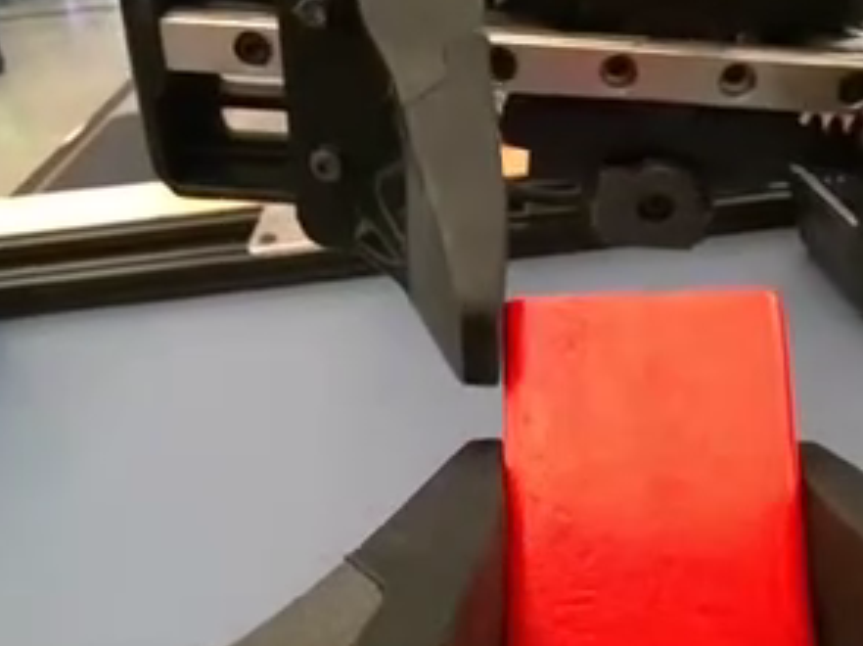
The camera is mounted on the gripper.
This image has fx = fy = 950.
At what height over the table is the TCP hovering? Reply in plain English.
The drop is 0.162 m.
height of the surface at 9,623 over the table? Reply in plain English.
Its height is 0.000 m.
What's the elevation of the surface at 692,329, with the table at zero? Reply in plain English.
Its height is 0.182 m.
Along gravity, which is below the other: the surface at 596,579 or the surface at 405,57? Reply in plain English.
The surface at 596,579 is lower.
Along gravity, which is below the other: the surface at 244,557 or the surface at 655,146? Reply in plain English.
The surface at 244,557 is lower.
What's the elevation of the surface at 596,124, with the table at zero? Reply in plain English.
It's 0.174 m up.
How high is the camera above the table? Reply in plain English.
It's 0.239 m up.
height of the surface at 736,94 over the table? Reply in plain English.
It's 0.180 m up.
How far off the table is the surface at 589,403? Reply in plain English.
Its height is 0.178 m.
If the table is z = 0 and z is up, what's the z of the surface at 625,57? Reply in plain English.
Its height is 0.188 m.
